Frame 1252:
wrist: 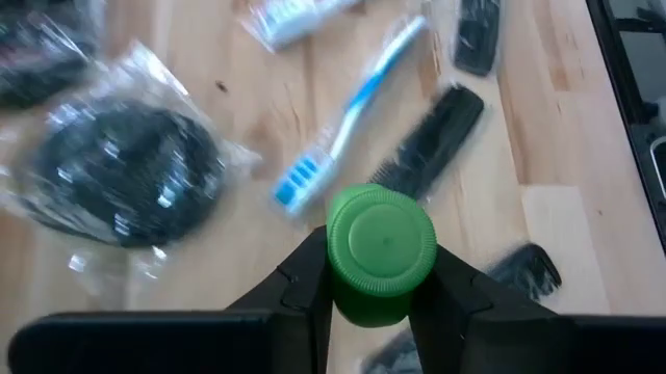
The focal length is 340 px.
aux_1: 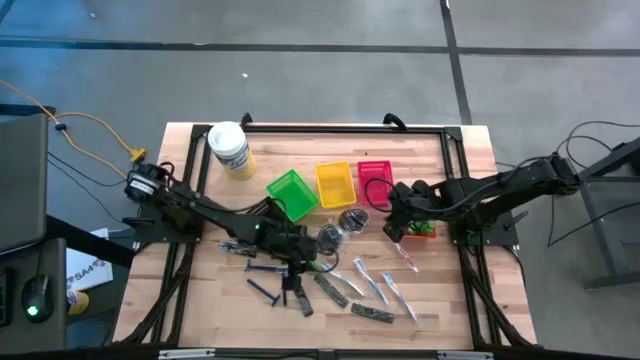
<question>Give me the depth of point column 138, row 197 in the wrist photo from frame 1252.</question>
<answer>Approx. 16.0 cm</answer>
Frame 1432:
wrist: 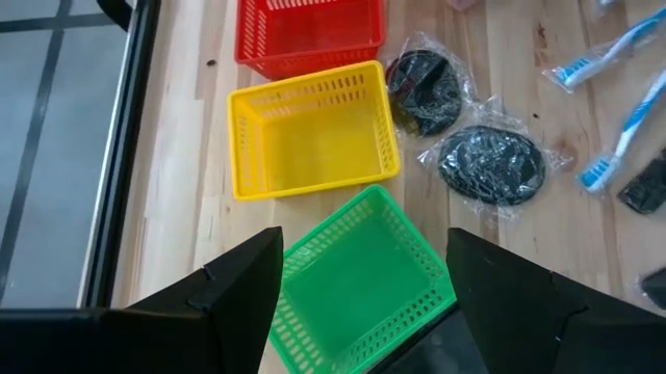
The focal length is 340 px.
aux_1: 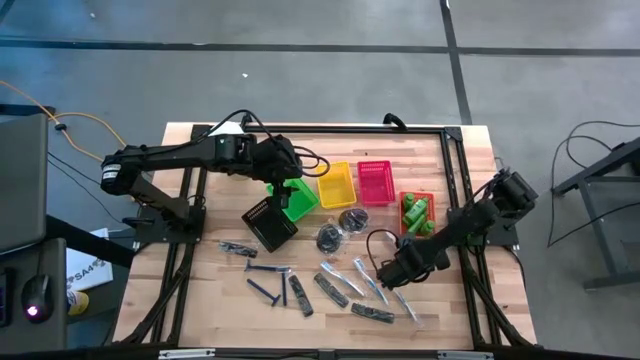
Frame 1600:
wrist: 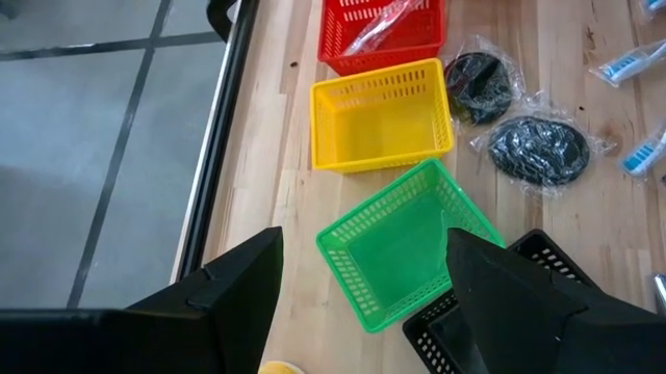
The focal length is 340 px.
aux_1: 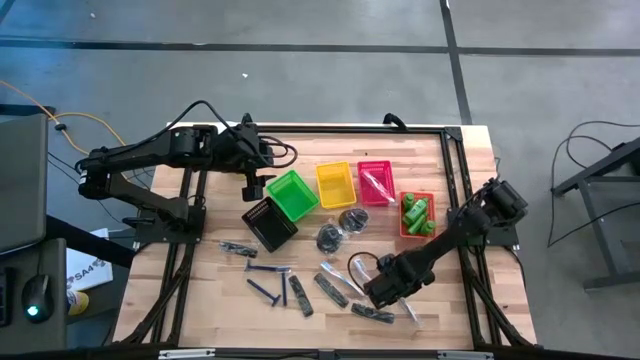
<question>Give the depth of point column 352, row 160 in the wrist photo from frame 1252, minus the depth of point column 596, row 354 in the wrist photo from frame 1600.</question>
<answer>14.1 cm</answer>
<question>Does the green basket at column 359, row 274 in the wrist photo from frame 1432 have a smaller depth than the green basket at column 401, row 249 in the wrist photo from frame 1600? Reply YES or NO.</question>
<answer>YES</answer>
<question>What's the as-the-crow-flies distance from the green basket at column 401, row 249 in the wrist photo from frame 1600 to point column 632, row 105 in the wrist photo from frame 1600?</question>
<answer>Approx. 28.7 cm</answer>
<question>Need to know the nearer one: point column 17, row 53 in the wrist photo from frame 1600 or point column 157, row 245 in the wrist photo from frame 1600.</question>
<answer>Point column 157, row 245 in the wrist photo from frame 1600</answer>
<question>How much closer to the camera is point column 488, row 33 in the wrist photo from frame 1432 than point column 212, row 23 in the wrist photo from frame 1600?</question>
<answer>19.4 cm</answer>
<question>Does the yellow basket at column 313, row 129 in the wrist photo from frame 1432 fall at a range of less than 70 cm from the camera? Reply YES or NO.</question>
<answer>YES</answer>
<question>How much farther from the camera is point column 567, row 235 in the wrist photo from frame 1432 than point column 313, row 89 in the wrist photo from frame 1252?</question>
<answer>10.0 cm</answer>
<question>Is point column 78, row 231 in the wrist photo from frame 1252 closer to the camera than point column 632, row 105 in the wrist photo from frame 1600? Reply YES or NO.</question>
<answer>YES</answer>
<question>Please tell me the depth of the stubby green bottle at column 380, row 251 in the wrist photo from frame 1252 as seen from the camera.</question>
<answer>Approx. 7.4 cm</answer>
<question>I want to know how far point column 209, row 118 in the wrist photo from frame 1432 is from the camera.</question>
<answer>Approx. 39.6 cm</answer>
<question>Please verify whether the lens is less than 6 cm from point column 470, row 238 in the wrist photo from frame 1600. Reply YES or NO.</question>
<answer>NO</answer>
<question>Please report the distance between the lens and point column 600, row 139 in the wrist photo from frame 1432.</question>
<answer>Approx. 31.5 cm</answer>
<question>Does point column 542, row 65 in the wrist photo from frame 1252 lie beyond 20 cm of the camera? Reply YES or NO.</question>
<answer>YES</answer>
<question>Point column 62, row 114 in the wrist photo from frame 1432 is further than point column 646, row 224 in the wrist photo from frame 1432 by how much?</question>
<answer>Approx. 123.0 cm</answer>
